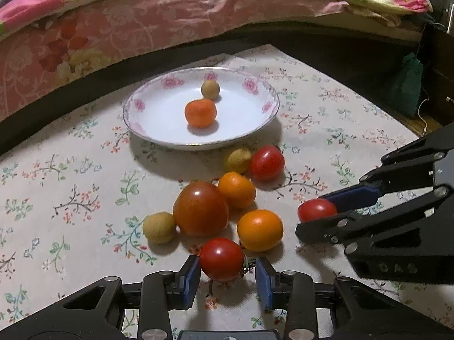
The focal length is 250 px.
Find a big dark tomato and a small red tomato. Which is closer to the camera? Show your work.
Big dark tomato: pixel (201, 209), depth ≈ 16.8 cm
Small red tomato: pixel (222, 259), depth ≈ 13.9 cm
Compare the depths: 13.9 < 16.8
Closer to the camera: small red tomato
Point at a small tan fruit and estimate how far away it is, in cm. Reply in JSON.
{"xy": [210, 90], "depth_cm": 29.3}
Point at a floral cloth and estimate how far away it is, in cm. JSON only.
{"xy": [46, 192], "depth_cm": 21.7}
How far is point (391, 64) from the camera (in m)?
0.73
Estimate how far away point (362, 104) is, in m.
0.33
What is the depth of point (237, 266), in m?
0.14
